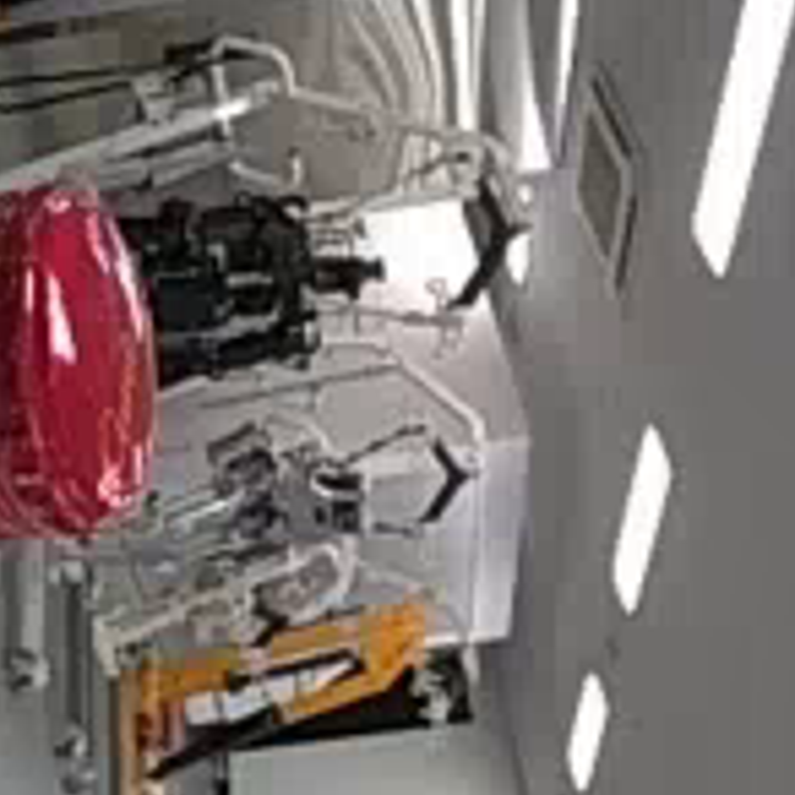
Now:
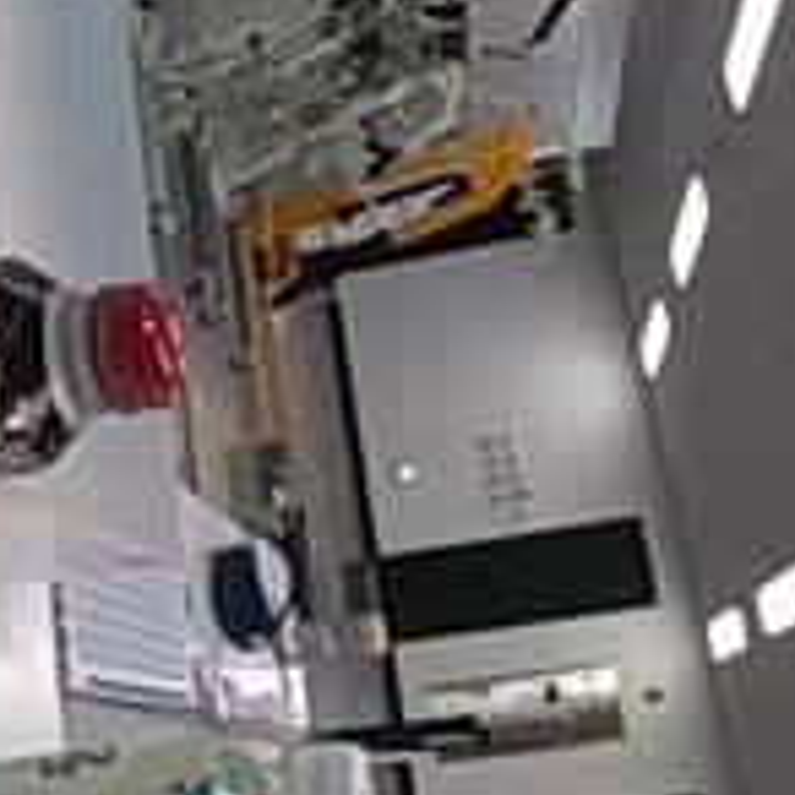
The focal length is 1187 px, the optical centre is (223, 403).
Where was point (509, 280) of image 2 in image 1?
[404, 771]
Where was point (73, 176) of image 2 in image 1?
out of view
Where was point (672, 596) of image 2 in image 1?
out of view
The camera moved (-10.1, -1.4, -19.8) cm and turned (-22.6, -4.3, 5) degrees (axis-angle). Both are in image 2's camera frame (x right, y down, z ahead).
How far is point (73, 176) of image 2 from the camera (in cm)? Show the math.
In image 1: out of view, so can't triangulate
Estimated depth: about 58.0 cm
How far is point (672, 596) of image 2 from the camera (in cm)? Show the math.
In image 1: out of view, so can't triangulate
Estimated depth: about 675.7 cm
